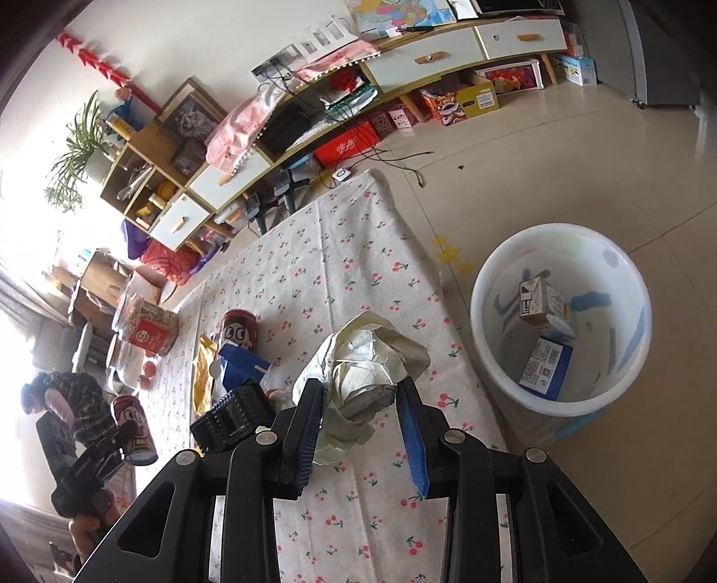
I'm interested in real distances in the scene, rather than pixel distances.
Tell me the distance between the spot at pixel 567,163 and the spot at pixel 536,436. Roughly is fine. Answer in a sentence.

I get 770 mm.

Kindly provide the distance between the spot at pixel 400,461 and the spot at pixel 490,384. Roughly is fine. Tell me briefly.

Roughly 117 mm.

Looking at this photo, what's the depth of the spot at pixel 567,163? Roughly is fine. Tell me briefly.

558 mm, roughly.

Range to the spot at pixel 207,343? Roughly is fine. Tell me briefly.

About 363 mm.

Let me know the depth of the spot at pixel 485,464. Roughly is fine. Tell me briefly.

63 mm or so.

